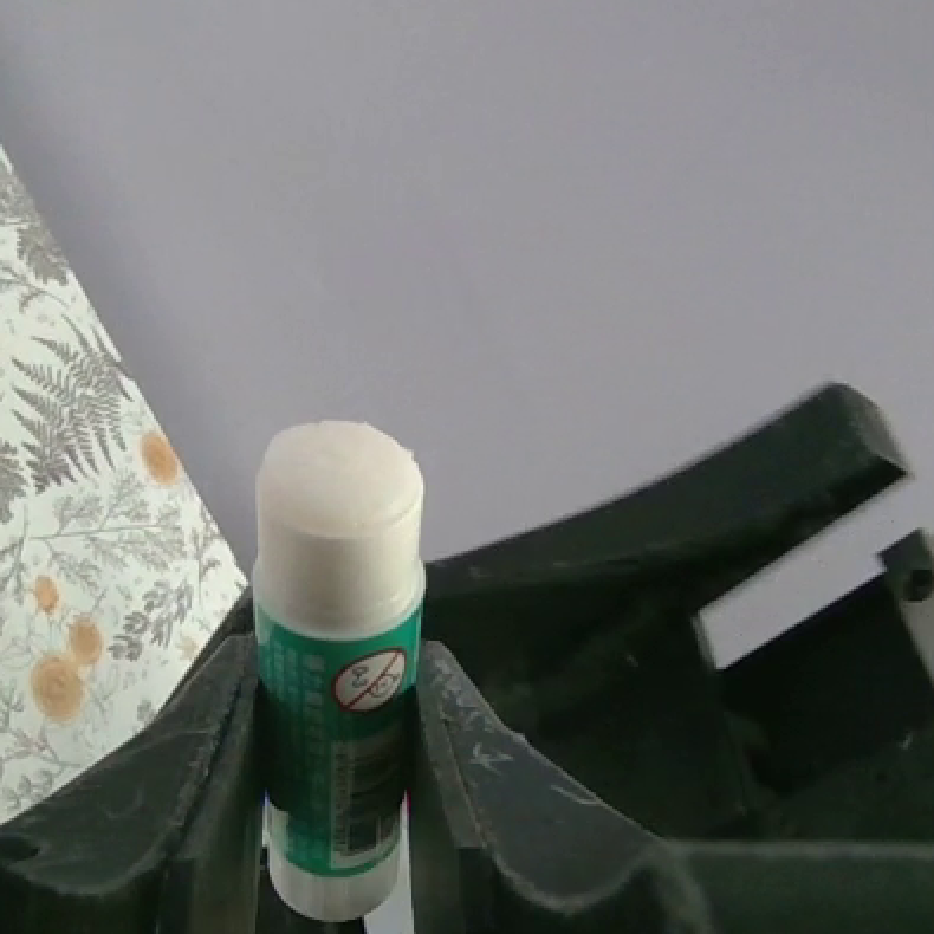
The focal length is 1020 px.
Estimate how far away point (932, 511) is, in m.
0.673
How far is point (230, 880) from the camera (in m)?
0.100
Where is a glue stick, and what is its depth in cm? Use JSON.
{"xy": [334, 580], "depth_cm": 10.6}
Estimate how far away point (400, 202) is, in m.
0.677
